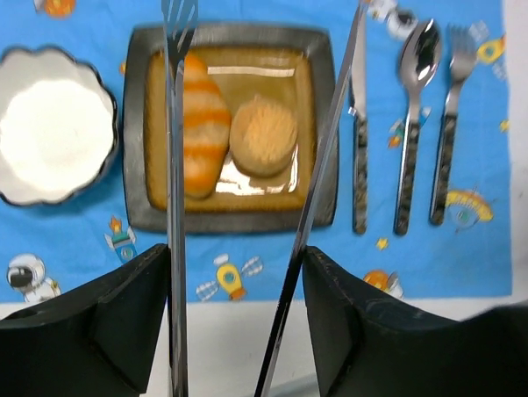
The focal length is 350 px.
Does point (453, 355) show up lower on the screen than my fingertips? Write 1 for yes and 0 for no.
1

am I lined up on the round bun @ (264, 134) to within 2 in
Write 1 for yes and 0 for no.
0

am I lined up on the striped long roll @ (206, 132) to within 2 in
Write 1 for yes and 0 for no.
0

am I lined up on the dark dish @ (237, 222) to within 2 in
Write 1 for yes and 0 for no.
0

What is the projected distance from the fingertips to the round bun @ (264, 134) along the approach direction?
16.3 cm

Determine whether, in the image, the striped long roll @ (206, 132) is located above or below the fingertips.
above

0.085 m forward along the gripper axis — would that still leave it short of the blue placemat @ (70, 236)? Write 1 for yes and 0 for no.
1

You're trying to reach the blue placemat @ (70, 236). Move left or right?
left

